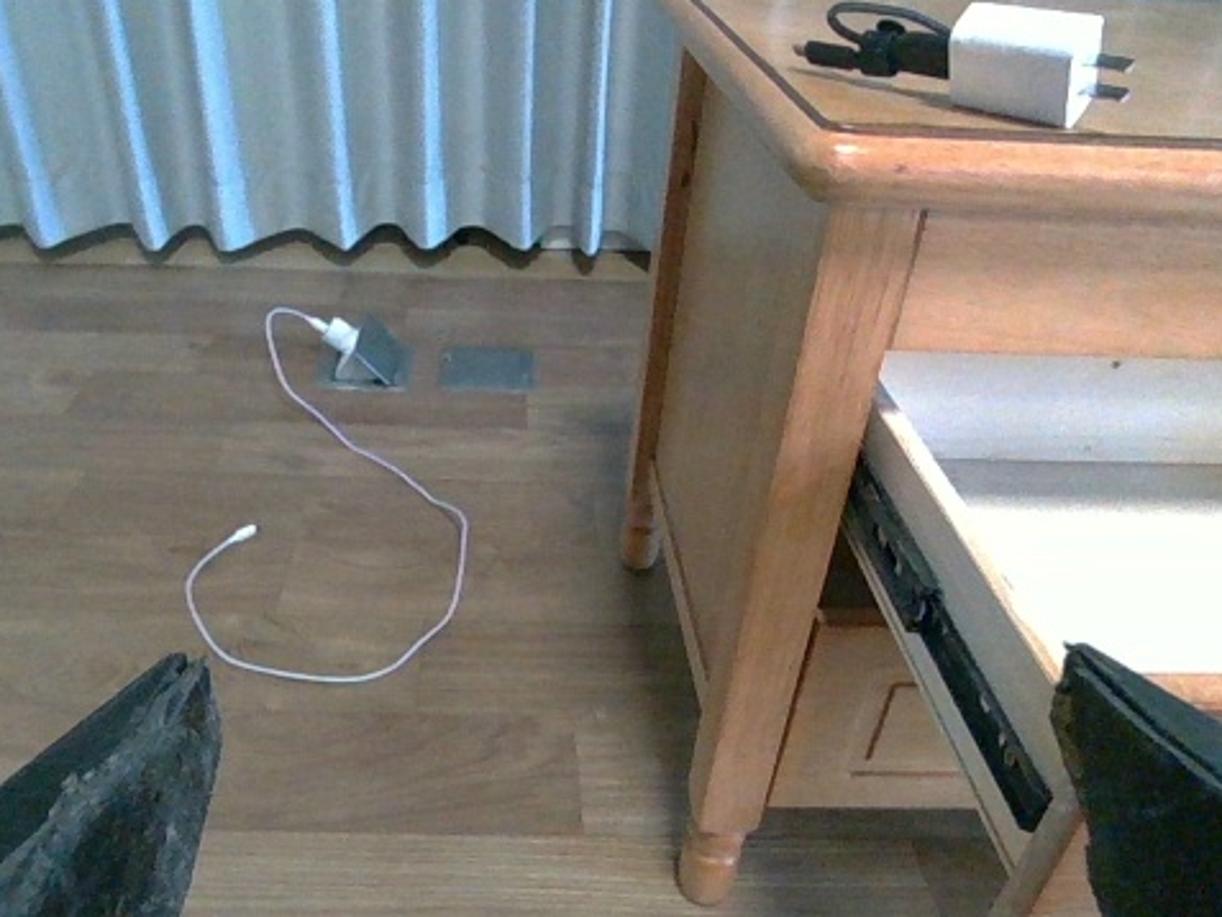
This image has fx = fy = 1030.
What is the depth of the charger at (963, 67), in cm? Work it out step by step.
Actual size ≈ 3.6 cm
Endpoints: (959, 104), (971, 3)
Apparent size = √((971 − 959)² + (104 − 3)²) = 102 px
Depth = focal length × actual size ÷ apparent size = 1030 × 3.6 ÷ 102 = 36.4 cm
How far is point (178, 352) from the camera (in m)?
1.365
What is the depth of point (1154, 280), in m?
0.412
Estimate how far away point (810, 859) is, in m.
0.710
